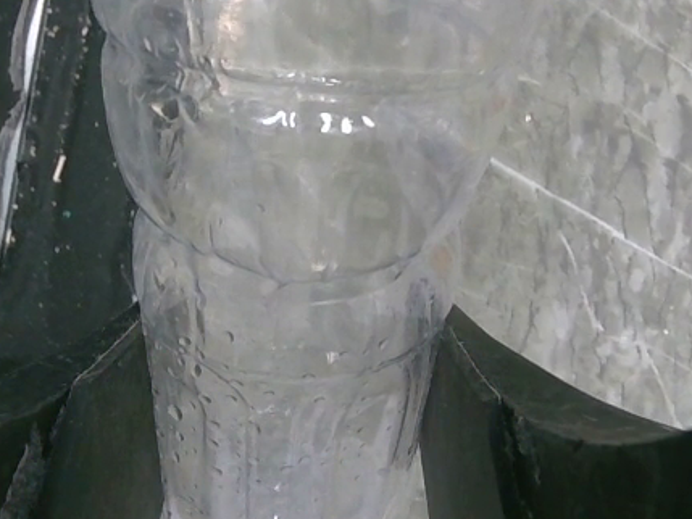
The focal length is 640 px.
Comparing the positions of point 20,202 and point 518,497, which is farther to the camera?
point 20,202

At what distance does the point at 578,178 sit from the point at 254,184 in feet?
0.689

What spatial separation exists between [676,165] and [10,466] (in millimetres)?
280

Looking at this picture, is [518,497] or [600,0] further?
[600,0]

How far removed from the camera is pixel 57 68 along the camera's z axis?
260 millimetres

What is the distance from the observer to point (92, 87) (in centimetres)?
26.1

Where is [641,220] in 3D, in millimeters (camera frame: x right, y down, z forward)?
(126, -17, 275)

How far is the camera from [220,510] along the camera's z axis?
0.116m

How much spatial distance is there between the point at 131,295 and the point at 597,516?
0.795ft

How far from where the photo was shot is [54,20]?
0.258m

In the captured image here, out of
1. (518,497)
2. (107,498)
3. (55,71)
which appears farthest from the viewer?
(55,71)

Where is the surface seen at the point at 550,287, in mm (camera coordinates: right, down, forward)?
(87, 12, 275)

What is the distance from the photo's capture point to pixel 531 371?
0.309 feet

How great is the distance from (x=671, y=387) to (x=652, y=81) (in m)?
0.132

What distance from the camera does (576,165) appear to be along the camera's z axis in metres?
0.272

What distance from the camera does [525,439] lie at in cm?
6.5

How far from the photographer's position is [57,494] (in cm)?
7.6
